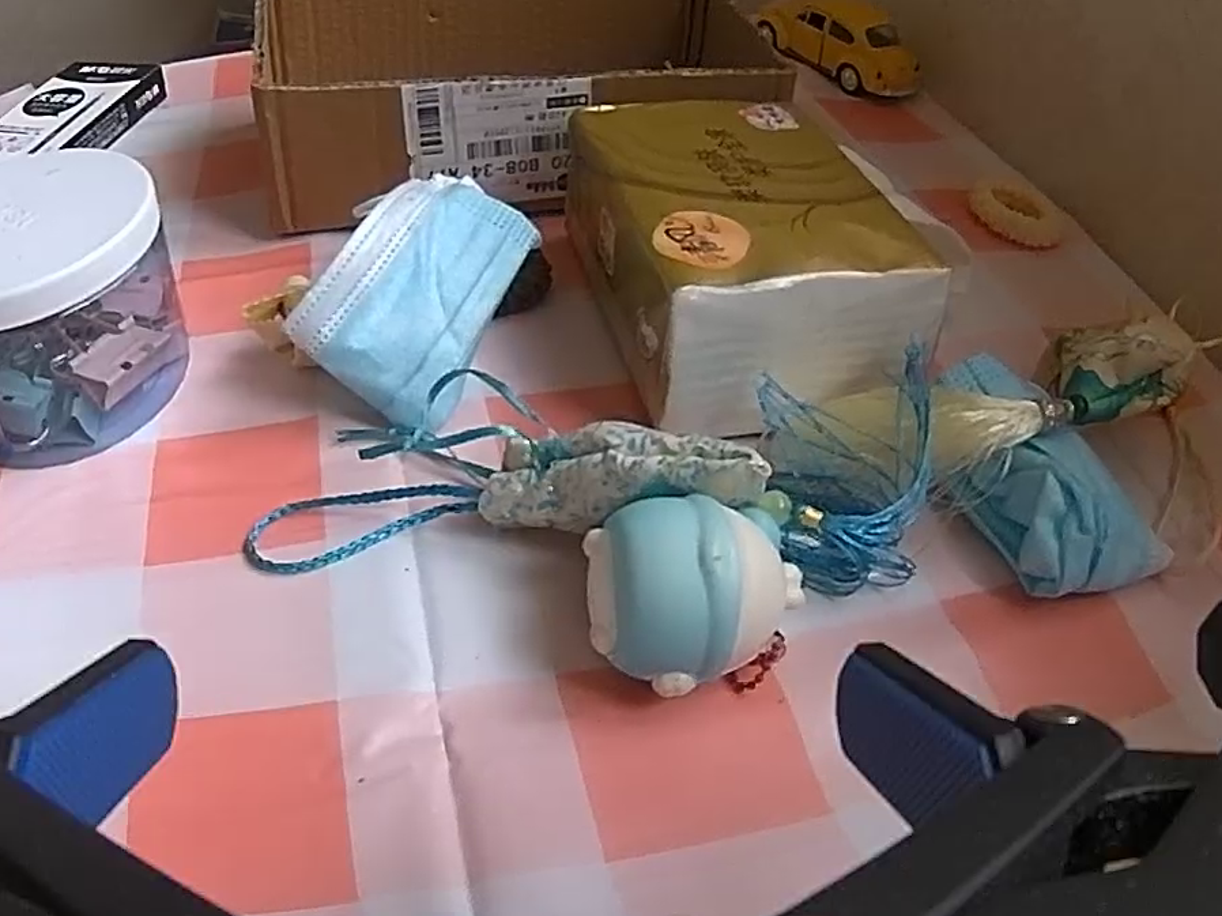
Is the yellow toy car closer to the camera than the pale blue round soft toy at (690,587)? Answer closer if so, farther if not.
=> farther
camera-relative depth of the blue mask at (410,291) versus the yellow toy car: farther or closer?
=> closer
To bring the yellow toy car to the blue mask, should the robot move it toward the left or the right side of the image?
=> left
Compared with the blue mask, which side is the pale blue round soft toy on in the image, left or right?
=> right
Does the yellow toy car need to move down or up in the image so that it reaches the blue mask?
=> down
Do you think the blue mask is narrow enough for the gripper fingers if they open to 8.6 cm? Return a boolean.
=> True
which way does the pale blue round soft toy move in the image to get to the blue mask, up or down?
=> up
